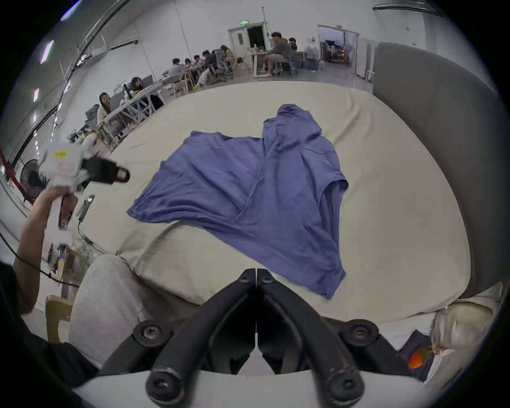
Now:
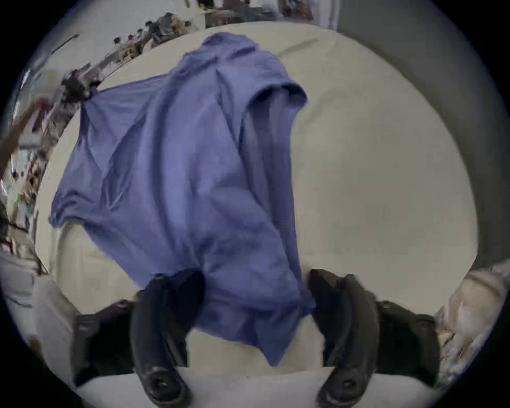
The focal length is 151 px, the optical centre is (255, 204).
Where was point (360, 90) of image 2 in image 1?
[376, 171]
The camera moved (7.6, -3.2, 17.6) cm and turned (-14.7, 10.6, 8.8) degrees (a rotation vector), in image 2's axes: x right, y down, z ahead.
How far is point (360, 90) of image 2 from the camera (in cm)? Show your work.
Match in image 1: (376, 171)
Lens distortion: too large to triangulate
Depth ≈ 16.5 cm
